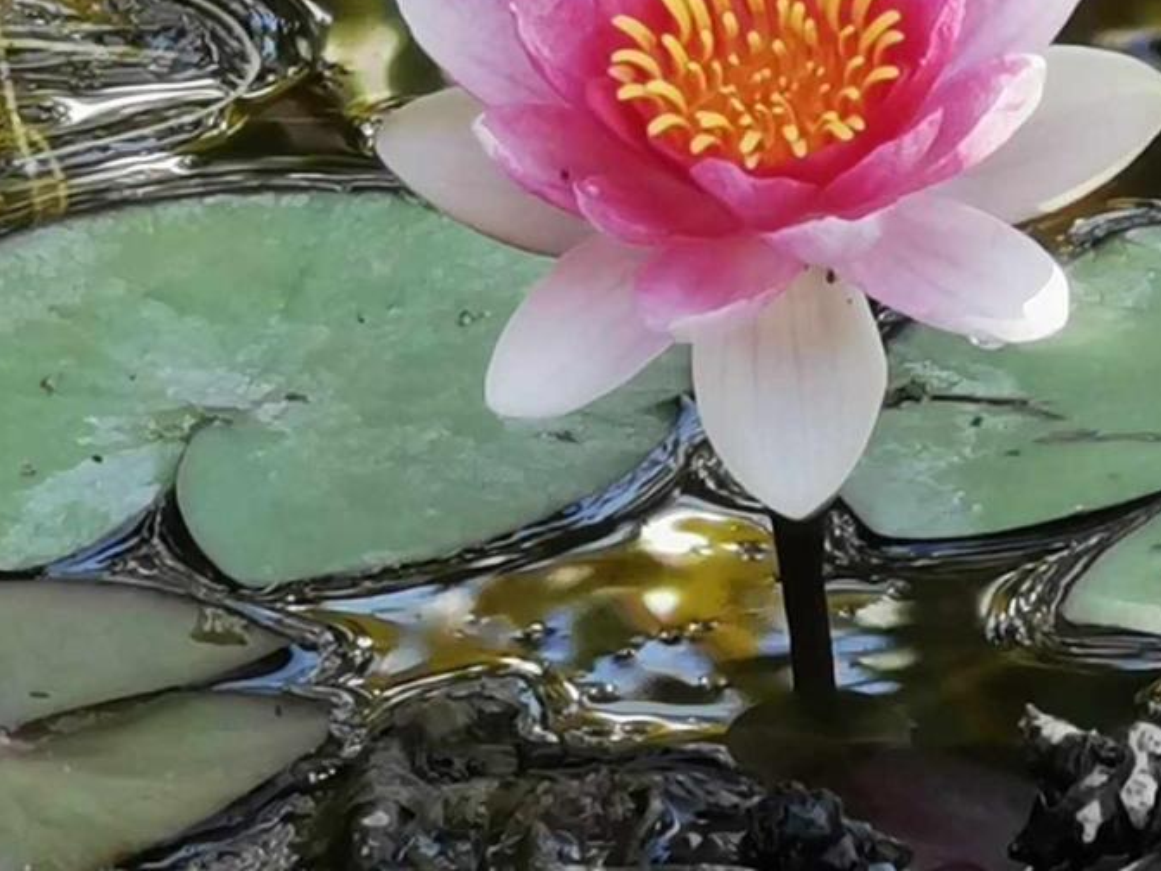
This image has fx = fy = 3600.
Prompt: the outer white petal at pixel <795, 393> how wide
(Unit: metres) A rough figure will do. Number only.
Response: 0.03

